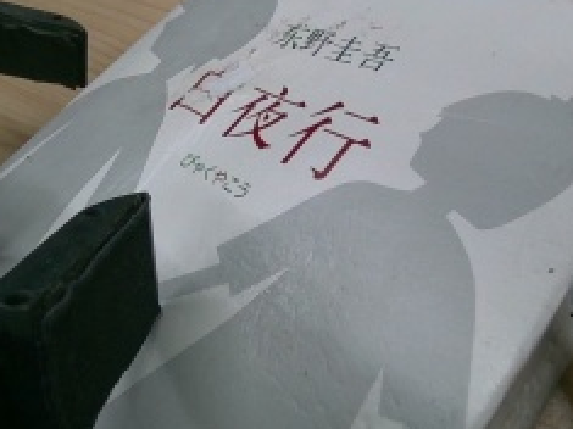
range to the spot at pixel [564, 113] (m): 0.08
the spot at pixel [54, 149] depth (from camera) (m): 0.14
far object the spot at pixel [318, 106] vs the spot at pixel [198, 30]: spot at pixel [198, 30]
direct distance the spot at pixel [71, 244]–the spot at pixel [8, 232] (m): 0.06
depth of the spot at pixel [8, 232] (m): 0.13
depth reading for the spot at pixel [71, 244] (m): 0.08
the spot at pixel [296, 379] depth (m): 0.08
